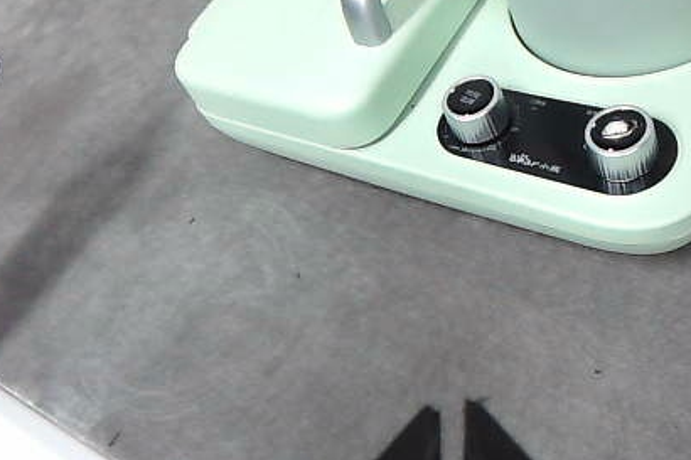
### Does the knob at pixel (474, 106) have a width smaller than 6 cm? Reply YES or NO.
YES

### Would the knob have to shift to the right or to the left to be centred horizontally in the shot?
left

